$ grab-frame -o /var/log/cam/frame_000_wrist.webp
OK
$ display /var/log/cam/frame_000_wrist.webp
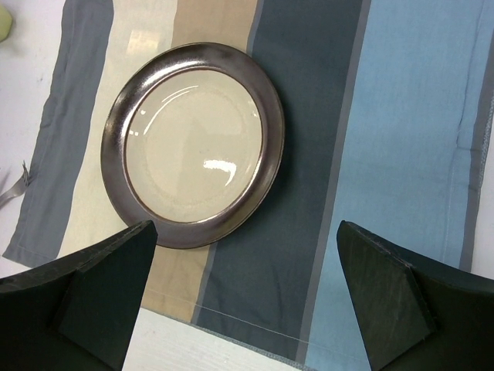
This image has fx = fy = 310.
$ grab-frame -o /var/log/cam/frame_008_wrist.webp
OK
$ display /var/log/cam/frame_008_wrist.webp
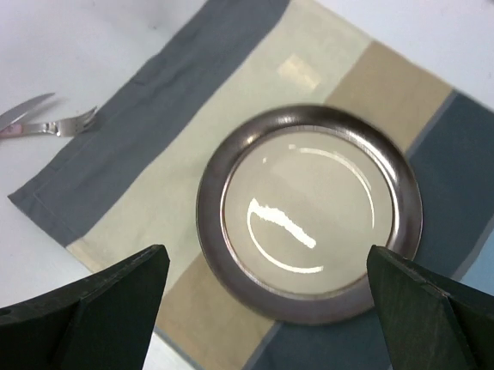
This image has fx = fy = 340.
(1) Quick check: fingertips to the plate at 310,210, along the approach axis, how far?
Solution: 14.4 cm
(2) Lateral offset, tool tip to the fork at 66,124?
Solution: left: 23.9 cm
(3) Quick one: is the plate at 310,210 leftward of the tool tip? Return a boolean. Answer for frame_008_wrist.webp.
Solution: false
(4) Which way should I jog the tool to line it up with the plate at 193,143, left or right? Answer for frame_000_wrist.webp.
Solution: left
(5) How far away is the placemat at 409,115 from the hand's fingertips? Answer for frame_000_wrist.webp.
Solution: 21.2 cm
